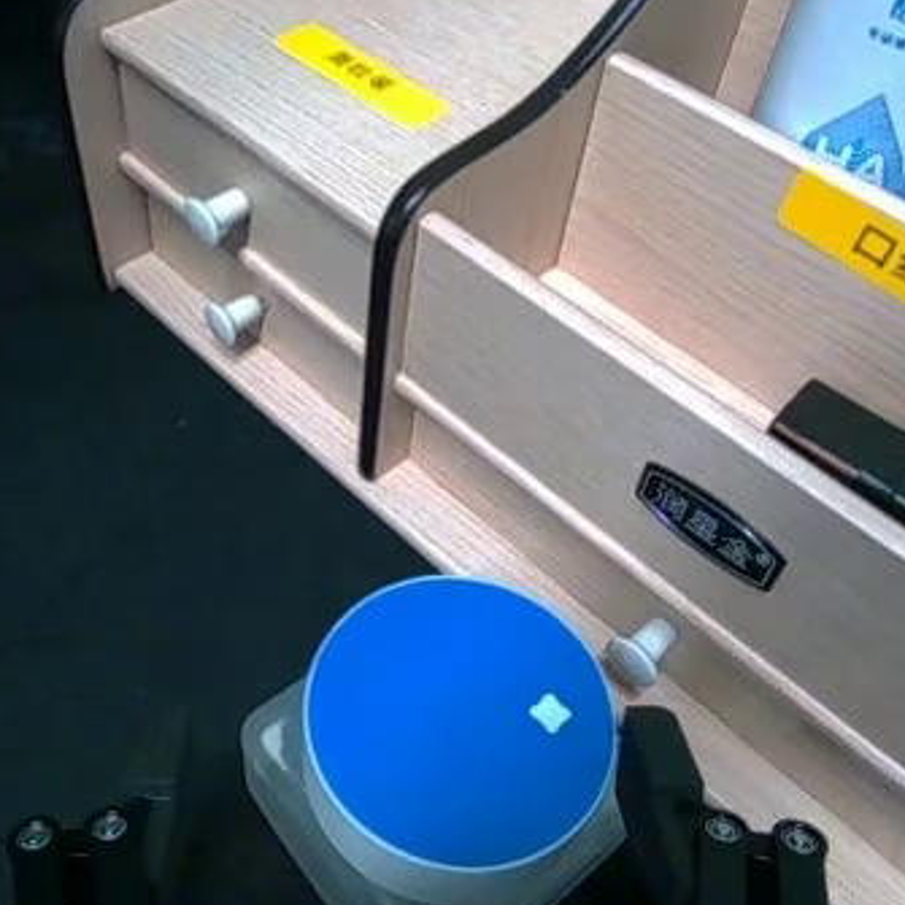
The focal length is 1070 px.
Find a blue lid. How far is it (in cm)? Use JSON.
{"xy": [457, 706], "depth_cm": 18.2}
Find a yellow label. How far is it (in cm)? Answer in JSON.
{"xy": [846, 228], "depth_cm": 20.5}
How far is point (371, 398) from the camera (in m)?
0.251
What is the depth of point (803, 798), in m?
0.221
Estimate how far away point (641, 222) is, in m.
0.243
